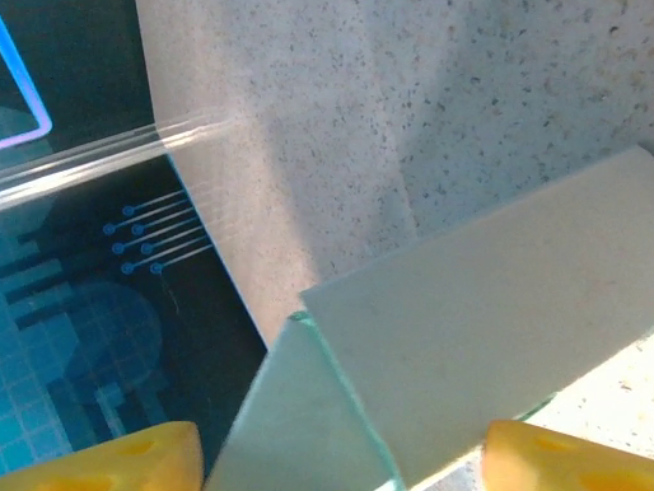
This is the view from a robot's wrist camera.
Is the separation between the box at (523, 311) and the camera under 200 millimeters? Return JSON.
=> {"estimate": true}
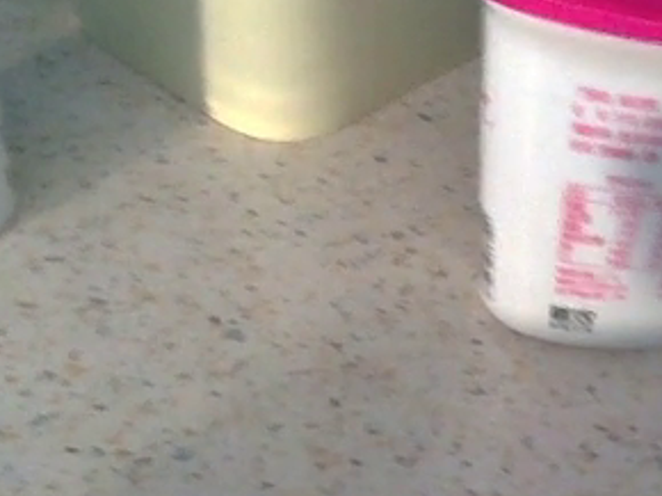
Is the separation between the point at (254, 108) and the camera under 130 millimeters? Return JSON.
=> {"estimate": false}
